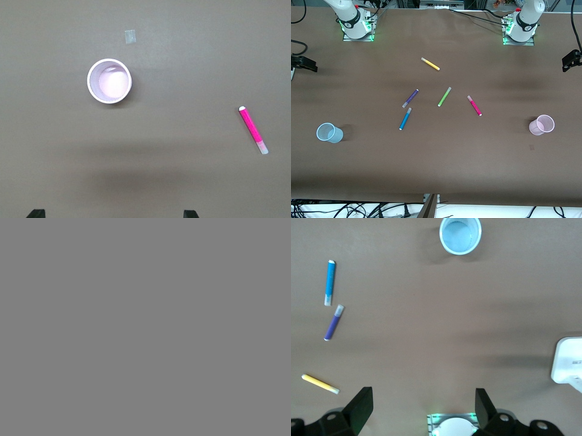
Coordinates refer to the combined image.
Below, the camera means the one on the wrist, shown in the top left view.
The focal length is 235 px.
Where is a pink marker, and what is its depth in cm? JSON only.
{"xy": [254, 129], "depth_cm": 56.1}
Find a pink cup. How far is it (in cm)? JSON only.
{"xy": [109, 81], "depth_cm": 56.6}
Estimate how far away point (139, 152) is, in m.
0.598
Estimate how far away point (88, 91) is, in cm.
57.9
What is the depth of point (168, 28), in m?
0.544
